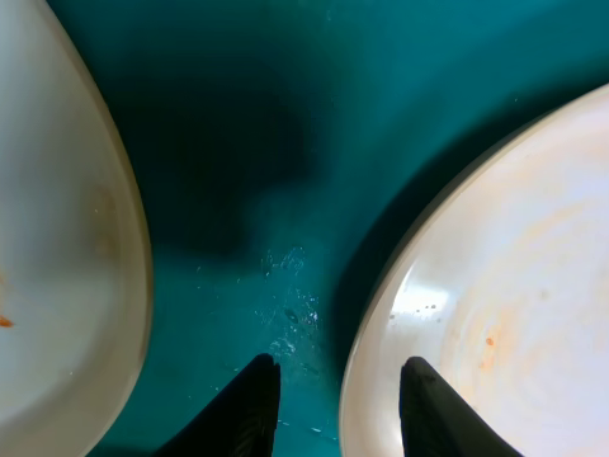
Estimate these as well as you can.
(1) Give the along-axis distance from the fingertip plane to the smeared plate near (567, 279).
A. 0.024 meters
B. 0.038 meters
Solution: B
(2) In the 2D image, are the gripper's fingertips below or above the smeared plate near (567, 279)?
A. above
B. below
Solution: B
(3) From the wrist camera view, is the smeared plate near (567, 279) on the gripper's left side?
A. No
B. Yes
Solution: A
